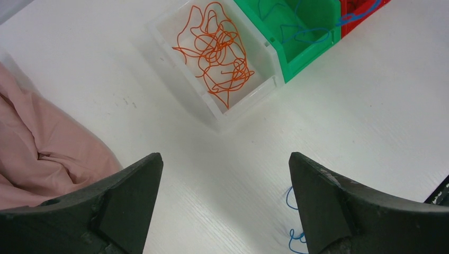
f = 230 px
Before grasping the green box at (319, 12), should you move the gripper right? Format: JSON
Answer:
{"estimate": true}
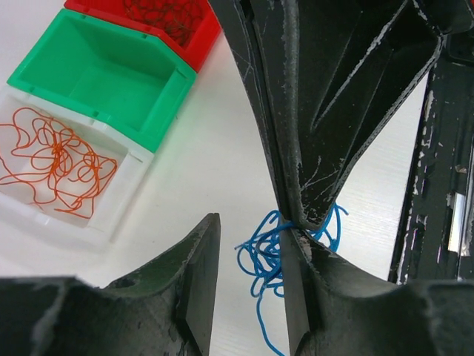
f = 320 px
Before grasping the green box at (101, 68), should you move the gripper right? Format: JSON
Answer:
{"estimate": false}
